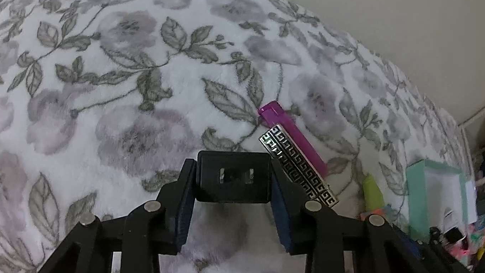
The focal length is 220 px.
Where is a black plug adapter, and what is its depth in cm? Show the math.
Position in the image: (227, 177)
Opposite edges: (232, 202), (234, 152)
Apparent span = √((234 - 232)² + (202 - 152)²) = 50 px
True span ≈ 2.5 cm
Depth = focal length × true span / apparent span = 220 × 2.5 / 50 = 11.0 cm
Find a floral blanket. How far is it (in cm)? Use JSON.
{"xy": [93, 69], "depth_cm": 16.3}
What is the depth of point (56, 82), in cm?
14.6
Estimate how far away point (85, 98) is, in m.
0.149
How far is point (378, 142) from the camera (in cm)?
21.7
